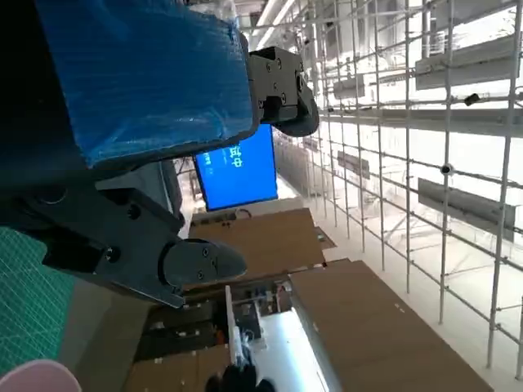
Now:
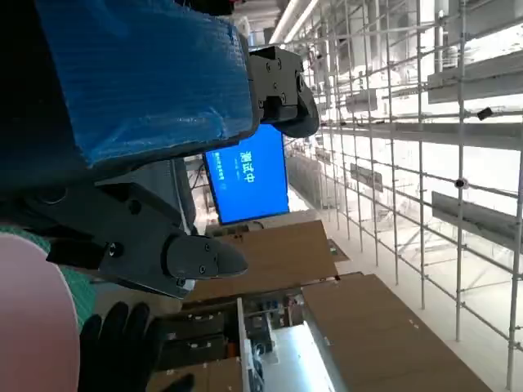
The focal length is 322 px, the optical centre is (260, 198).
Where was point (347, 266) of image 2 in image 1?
[334, 253]
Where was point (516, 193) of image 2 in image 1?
[499, 178]
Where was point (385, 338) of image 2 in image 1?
[372, 322]
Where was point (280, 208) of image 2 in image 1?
[268, 194]
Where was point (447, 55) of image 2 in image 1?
[434, 41]
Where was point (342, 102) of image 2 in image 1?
[330, 88]
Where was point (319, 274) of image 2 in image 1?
[307, 261]
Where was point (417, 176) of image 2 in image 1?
[404, 163]
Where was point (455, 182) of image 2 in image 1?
[441, 168]
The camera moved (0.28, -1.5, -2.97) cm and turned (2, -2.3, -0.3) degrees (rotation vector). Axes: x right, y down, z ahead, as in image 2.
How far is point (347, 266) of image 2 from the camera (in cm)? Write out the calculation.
Same point in image 1: (334, 253)
Lens distortion: small
Corrected for the turn = (334, 253) rotated by (-2, 2.3, 0.3) degrees = (348, 266)
Parallax in x = 348 - 347 = 1 px, too small to triangulate
Estimated depth: about 389.6 cm
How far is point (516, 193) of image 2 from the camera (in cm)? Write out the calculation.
Same point in image 1: (499, 178)
Lens distortion: small
Corrected for the turn = (499, 178) rotated by (-2, 2.3, 0.3) degrees = (519, 190)
Parallax in x = 519 - 516 = 3 px, too small to triangulate
Estimated depth: about 226.5 cm
